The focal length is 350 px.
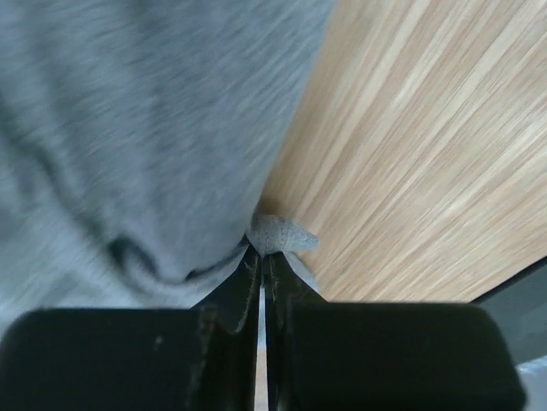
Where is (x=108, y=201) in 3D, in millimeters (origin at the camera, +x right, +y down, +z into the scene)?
(-63, -1, 132)

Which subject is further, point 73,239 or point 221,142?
point 73,239

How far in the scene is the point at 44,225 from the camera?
137mm

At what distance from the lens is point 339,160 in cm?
12.8

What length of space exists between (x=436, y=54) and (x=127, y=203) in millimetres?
116

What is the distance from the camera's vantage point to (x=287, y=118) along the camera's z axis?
111 mm

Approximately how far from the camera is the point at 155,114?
10.8 centimetres

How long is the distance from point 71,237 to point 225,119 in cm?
8.6

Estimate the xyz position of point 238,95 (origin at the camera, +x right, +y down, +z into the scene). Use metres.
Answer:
(-0.010, -0.033, 0.104)

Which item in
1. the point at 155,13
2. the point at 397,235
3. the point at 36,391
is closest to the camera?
the point at 36,391

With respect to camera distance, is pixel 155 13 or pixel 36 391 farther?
pixel 155 13

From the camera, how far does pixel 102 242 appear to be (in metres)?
0.146

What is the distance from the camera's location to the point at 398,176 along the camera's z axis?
13.4cm

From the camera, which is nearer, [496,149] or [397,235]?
[496,149]

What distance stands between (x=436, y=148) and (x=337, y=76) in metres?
0.048

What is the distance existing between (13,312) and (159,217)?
104 mm

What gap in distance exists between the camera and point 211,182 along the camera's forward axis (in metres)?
0.125

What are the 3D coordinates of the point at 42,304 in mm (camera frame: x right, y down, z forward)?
(-114, 49, 170)

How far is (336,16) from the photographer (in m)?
0.090

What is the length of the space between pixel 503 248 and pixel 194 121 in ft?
0.519

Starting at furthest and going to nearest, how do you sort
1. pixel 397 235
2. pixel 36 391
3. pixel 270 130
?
1. pixel 397 235
2. pixel 270 130
3. pixel 36 391

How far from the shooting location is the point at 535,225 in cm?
15.6
